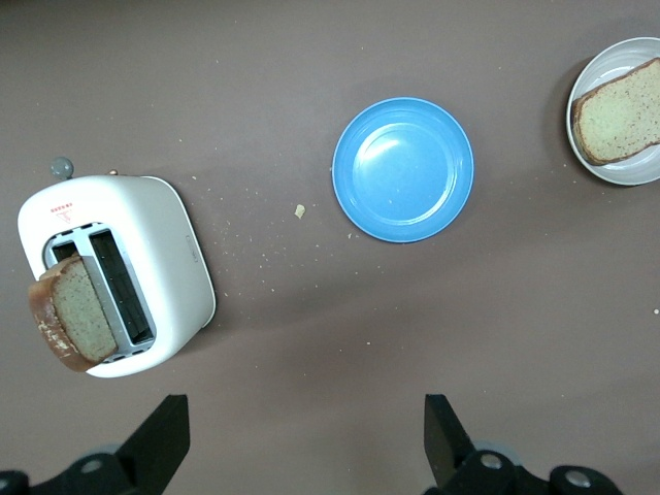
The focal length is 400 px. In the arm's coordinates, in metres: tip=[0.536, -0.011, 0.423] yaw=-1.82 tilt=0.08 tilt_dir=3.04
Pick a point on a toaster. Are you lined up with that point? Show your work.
Toaster: pixel (127, 224)
Going straight down, the gripper lands at: (323, 245)
Offset right in the picture: about -0.203 m
Offset up in the picture: about 0.052 m
Picture right, in the arm's axes = (cos(yaw), sin(yaw)) = (cos(-1.82), sin(-1.82)) = (-0.247, -0.969)
Picture up, in the arm's axes = (-sin(yaw), cos(yaw)) = (0.969, -0.247)
Move = offset right * picture right + offset up * picture up = -0.203 * (-0.247, -0.969) + 0.052 * (0.969, -0.247) = (0.101, 0.184) m
New position = tip + move = (0.536, -0.011) + (0.101, 0.184) = (0.637, 0.173) m
Distance to move = sqrt(0.101^2 + 0.184^2) = 0.210 m
Lined up (within 0.02 m)? 0.210 >= 0.02, so no
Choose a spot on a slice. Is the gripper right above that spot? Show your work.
Slice: pixel (65, 304)
Going straight down, the gripper lands at: (323, 245)
Offset right in the picture: about -0.241 m
Offset up in the picture: about -0.019 m
Picture right, in the arm's axes = (cos(yaw), sin(yaw)) = (cos(-1.82), sin(-1.82)) = (-0.247, -0.969)
Picture up, in the arm's axes = (-sin(yaw), cos(yaw)) = (0.969, -0.247)
Move = offset right * picture right + offset up * picture up = -0.241 * (-0.247, -0.969) + (-0.019) * (0.969, -0.247) = (0.041, 0.238) m
New position = tip + move = (0.536, -0.011) + (0.041, 0.238) = (0.577, 0.227) m
Distance to move = sqrt(0.041^2 + 0.238^2) = 0.242 m
Lined up (within 0.02 m)? 0.242 >= 0.02, so no
